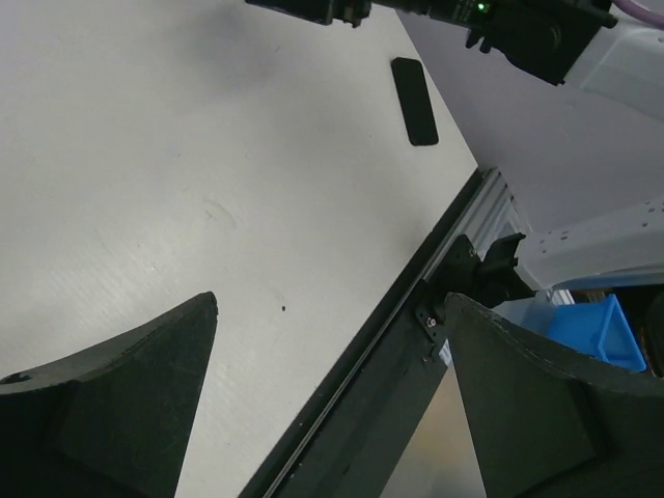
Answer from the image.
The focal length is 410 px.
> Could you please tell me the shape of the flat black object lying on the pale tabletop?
It is a thin rectangle with rounded corners.
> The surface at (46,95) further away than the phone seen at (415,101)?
no
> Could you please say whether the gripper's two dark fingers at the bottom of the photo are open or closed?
They are open.
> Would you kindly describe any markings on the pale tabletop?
The tabletop has faint scuffs and a small dark spot.
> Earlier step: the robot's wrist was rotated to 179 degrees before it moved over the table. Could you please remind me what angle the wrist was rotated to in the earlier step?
179 degrees
